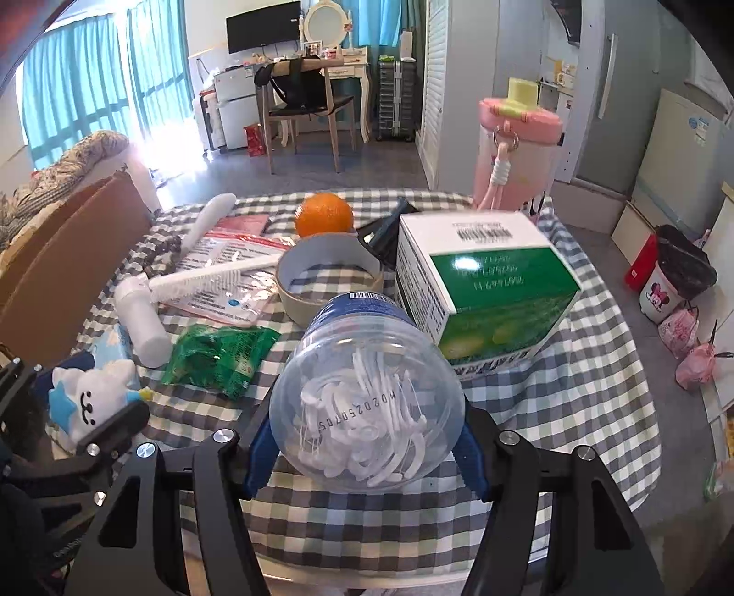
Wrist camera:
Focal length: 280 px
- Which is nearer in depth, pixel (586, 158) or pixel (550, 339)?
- pixel (550, 339)
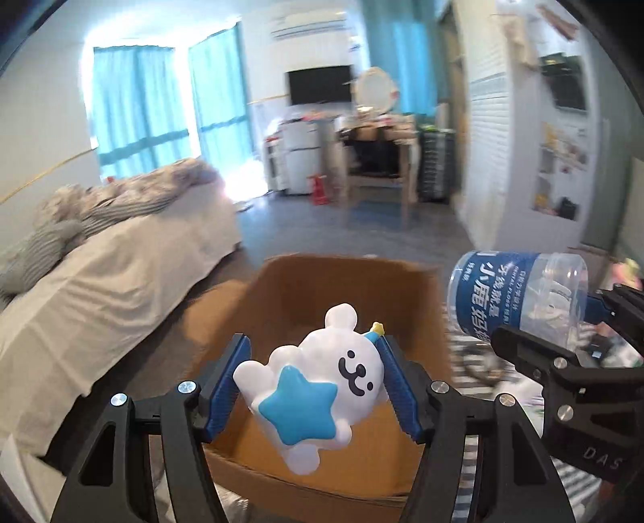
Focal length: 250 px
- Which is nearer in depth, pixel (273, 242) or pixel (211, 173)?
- pixel (211, 173)
